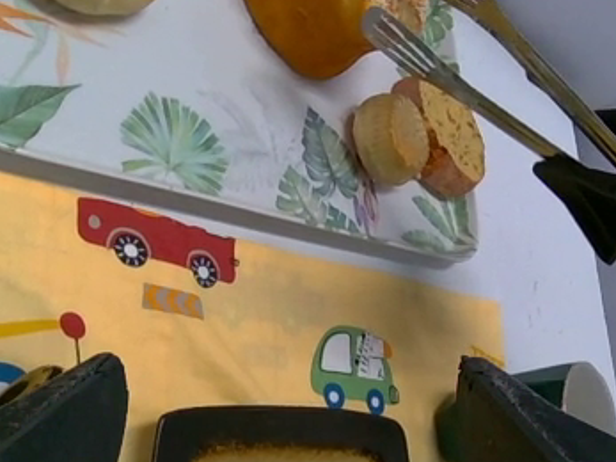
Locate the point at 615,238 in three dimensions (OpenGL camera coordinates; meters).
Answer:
(0.185, -0.005, -0.417)

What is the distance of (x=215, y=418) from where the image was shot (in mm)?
349

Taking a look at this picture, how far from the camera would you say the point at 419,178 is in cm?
57.7

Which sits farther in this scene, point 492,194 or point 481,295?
point 492,194

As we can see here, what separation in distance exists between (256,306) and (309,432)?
3.25 inches

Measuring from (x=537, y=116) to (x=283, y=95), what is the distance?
0.43 meters

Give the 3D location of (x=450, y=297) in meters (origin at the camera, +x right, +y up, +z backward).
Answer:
(0.119, -0.056, -0.579)

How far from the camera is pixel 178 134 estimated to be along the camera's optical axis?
1.348 ft

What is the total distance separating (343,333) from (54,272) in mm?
206

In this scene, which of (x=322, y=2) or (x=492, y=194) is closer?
(x=322, y=2)

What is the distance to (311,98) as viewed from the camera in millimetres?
507

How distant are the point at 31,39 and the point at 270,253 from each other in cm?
18.1

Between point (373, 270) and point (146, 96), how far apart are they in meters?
0.21

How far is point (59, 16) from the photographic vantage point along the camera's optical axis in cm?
37.6

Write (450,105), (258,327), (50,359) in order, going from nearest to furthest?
1. (50,359)
2. (258,327)
3. (450,105)

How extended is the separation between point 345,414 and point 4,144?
0.784ft

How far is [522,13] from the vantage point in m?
0.78

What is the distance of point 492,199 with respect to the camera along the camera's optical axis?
679 millimetres

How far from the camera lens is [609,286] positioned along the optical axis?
87.1 cm

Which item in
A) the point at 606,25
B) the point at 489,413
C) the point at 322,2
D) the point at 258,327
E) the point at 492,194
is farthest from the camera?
the point at 606,25

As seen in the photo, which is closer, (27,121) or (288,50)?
(27,121)

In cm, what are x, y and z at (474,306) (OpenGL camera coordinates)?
(14.5, -6.6, -60.2)

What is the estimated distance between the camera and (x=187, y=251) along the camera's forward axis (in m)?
0.40
